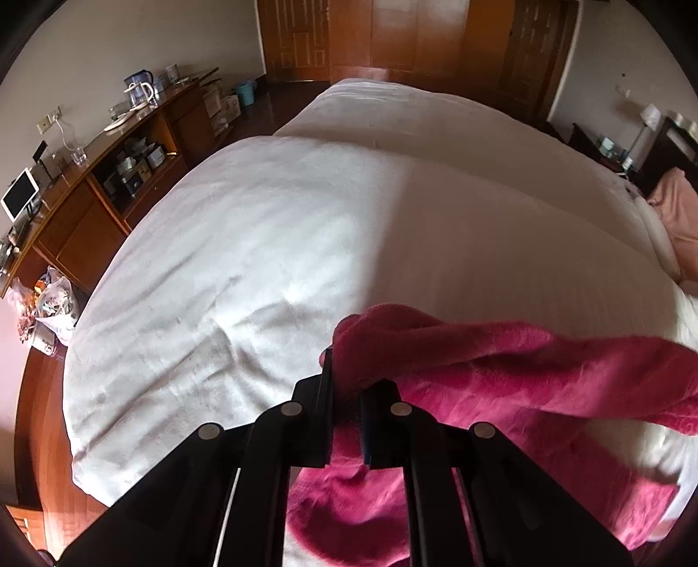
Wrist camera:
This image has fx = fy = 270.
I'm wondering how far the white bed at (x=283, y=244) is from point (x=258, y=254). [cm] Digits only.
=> 3.9
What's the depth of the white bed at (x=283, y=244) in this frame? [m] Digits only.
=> 0.368
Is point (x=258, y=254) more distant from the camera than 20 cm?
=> Yes.
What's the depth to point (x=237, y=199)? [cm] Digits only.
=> 39.3
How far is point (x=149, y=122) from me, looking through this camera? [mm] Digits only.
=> 1061
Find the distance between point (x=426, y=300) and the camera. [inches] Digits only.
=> 13.5
